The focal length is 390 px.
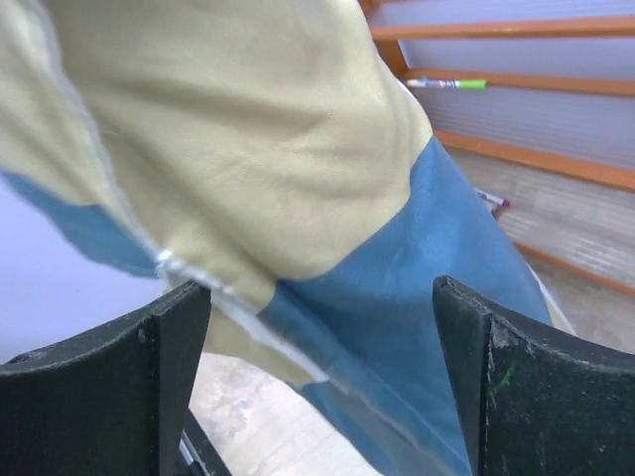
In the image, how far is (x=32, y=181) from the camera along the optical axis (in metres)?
0.123

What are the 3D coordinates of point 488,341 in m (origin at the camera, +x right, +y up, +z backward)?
(0.041, -0.025, -0.096)

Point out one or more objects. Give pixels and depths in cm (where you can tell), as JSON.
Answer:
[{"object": "rack", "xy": [516, 30], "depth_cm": 37.9}, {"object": "pillowcase", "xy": [298, 169]}]

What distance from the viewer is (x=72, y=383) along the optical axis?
2.60 inches

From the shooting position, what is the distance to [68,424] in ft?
0.217

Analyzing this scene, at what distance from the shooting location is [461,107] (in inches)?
22.33

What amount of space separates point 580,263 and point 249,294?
51.1cm

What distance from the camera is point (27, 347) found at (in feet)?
2.146

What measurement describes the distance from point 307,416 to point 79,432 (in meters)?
0.553

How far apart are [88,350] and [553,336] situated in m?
0.102

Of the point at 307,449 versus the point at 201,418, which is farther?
the point at 201,418

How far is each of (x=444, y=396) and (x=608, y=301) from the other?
41.2cm

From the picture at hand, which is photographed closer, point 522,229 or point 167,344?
point 167,344

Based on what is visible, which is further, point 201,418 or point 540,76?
point 201,418

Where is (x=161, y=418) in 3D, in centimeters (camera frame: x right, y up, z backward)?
(-4.2, -4.6, -10.1)

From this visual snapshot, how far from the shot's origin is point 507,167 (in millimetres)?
647

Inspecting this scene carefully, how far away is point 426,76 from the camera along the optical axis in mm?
640

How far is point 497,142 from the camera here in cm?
49.2
